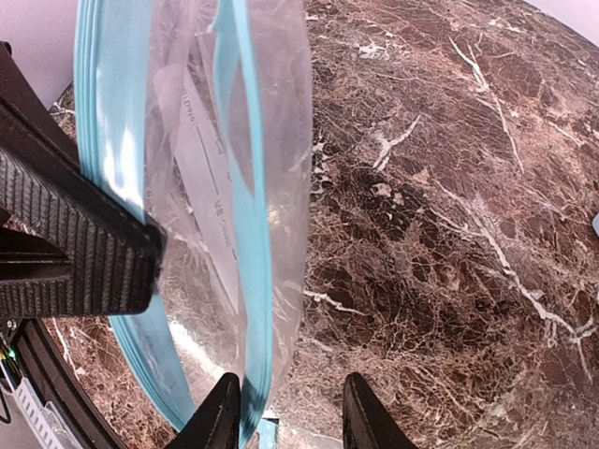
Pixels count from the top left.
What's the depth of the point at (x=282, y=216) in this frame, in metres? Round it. Approx. 0.26 metres
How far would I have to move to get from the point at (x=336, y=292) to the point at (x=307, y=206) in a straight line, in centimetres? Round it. Approx. 7 centimetres
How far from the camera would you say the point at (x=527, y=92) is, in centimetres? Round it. Approx. 25 centimetres
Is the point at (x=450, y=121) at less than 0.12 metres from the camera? No
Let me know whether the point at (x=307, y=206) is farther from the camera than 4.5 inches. Yes
